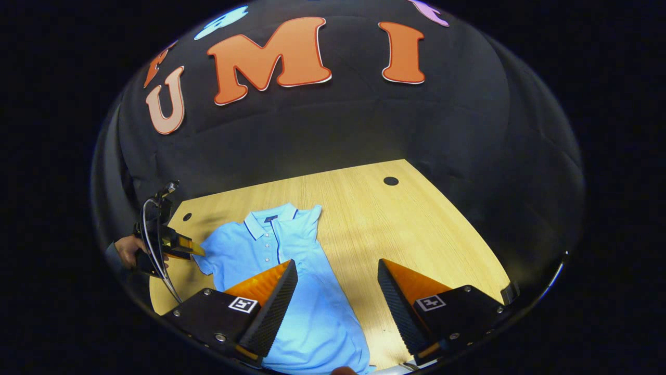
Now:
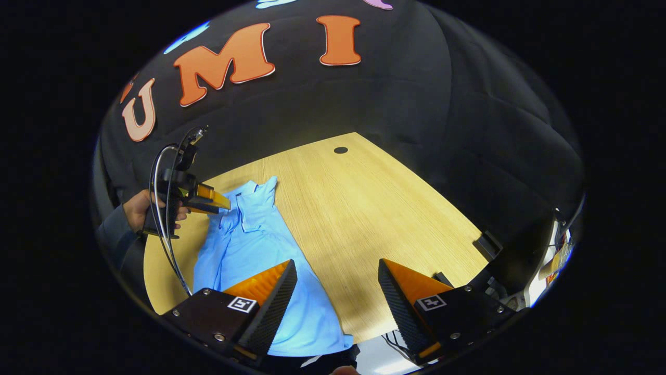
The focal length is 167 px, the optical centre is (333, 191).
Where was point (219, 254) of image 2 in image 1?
hidden
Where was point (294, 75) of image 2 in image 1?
[352, 88]
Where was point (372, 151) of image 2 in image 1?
[425, 186]
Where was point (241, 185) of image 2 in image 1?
[278, 205]
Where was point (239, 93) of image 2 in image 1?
[286, 99]
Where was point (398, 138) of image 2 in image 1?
[447, 170]
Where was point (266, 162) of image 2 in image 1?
[307, 180]
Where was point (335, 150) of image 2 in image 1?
[384, 179]
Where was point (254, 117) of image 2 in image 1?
[300, 130]
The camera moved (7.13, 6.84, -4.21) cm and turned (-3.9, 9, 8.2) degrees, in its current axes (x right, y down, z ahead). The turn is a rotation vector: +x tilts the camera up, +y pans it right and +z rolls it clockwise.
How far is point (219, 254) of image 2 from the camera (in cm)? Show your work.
In image 1: hidden, so can't triangulate
Depth by eye ~ 27.3 cm
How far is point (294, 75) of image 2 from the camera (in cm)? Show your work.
In image 1: (352, 88)
Lens distortion: too large to triangulate
Depth by eye ~ 40.7 cm
